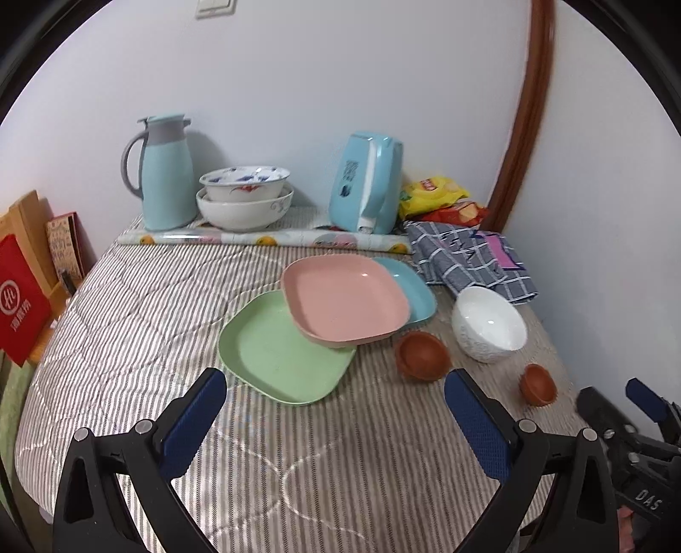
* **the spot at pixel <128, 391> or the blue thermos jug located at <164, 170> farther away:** blue thermos jug located at <164, 170>
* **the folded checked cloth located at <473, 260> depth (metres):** 0.458
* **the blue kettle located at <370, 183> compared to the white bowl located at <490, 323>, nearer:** white bowl
